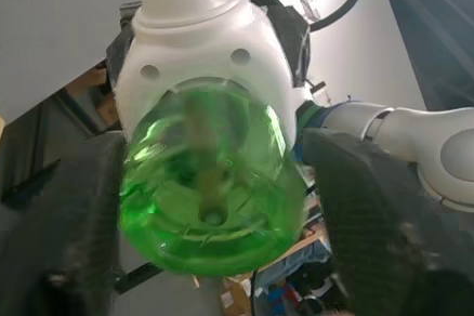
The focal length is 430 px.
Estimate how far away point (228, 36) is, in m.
0.116
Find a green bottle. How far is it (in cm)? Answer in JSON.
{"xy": [214, 187], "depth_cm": 9.3}
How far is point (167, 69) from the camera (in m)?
0.118
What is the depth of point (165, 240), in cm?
9.7
